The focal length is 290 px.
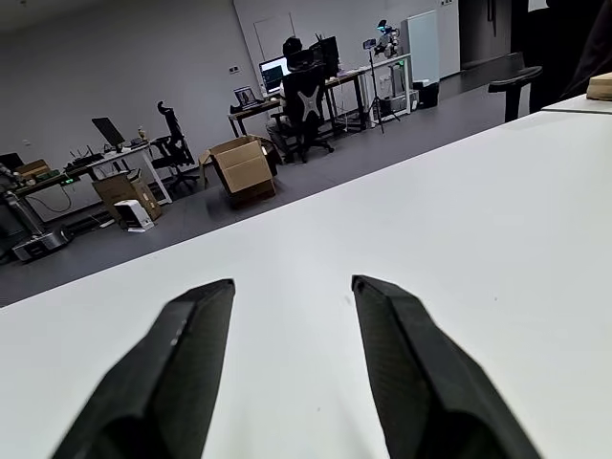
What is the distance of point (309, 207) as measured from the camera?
0.427 m

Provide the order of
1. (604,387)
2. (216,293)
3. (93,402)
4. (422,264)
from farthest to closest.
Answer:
1. (422,264)
2. (604,387)
3. (216,293)
4. (93,402)

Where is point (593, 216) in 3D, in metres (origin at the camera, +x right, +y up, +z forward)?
(0.244, 0.028, 0.243)

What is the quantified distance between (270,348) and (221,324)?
139mm

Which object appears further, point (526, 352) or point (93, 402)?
point (526, 352)

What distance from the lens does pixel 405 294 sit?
7.5 centimetres

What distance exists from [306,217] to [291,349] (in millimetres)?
223

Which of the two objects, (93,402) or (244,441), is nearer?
(93,402)

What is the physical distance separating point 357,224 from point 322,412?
22.5 cm

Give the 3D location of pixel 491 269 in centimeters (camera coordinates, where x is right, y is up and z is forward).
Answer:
(14.6, -1.5, 22.7)

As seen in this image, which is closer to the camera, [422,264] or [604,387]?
[604,387]

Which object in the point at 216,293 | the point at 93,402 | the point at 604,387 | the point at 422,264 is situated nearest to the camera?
the point at 93,402

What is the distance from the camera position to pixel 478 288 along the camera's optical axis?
0.701ft

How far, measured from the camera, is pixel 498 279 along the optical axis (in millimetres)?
215

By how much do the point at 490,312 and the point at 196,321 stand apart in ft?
0.643

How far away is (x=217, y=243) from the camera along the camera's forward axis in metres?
0.411

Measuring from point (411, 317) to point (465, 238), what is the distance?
0.777 ft

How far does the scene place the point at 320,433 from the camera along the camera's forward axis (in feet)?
0.513

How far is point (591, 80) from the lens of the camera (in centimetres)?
51.1

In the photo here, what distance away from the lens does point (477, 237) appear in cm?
26.4

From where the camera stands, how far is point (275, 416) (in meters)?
0.171

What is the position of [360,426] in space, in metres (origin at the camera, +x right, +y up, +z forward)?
(0.030, -0.094, 0.154)

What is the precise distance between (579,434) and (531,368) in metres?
0.036
